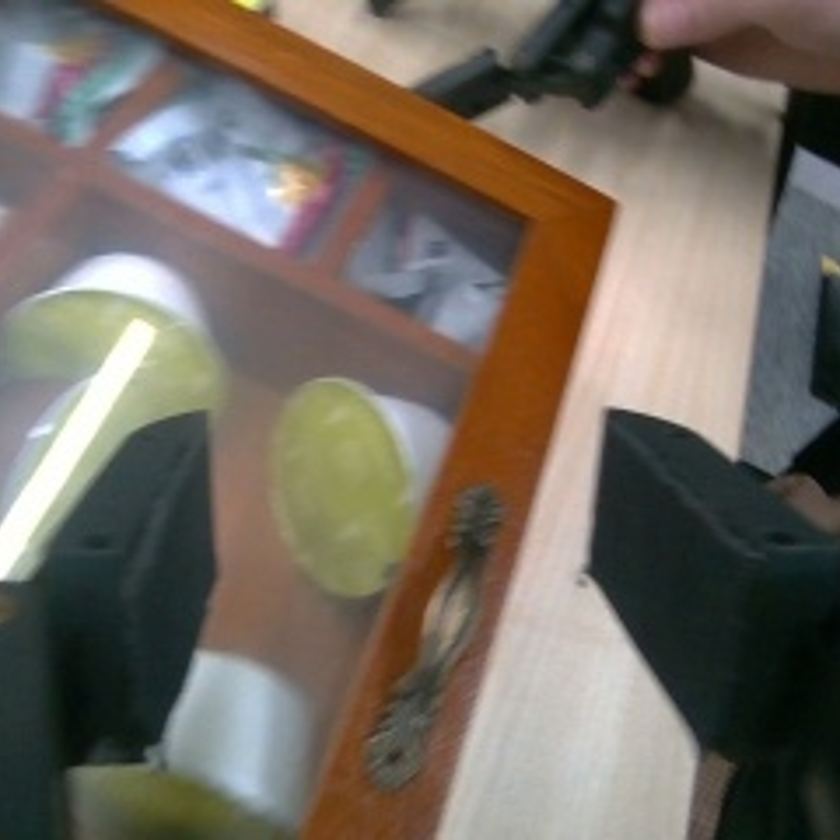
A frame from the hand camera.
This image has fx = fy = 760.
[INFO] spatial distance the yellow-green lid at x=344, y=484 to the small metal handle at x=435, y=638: 4.1 centimetres
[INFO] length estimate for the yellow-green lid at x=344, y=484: 5.2 centimetres
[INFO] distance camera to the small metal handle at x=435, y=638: 14.5 centimetres
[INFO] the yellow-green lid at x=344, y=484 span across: 3.0 centimetres
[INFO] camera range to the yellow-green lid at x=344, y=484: 17.0 centimetres
